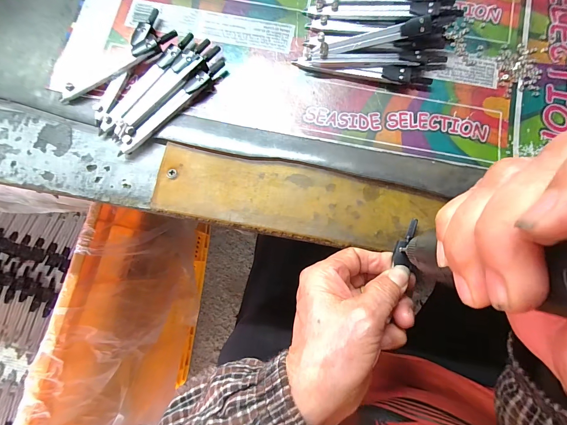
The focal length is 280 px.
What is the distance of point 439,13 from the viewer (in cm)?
22.7

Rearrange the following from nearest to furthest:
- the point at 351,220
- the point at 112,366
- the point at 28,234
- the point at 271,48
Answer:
the point at 351,220 < the point at 271,48 < the point at 112,366 < the point at 28,234

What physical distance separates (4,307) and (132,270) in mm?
239

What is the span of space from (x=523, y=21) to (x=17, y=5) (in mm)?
459

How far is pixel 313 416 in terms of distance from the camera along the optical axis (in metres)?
0.148

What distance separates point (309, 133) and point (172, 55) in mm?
136

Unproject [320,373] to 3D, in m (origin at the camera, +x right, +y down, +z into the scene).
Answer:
(0.020, 0.087, 0.151)

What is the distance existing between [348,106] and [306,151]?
5.5cm

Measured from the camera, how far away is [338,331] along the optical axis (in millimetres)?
161

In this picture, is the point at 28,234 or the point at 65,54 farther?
the point at 28,234

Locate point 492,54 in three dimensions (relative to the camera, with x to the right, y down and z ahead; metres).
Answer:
(0.180, -0.135, 0.242)

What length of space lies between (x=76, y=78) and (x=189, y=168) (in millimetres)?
133

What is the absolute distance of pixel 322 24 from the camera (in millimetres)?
254

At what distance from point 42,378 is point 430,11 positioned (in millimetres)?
535

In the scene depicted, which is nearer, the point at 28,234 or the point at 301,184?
the point at 301,184

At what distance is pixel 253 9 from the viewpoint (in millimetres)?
266

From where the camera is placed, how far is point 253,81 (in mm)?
255

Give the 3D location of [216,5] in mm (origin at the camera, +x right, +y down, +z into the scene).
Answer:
(-61, -189, 268)

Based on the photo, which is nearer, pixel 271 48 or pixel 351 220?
pixel 351 220

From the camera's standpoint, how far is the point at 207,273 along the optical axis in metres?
0.861

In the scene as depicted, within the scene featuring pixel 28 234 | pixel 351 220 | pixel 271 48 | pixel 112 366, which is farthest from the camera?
pixel 28 234

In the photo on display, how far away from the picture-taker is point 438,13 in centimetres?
22.8

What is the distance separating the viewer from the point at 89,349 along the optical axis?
37.3 centimetres
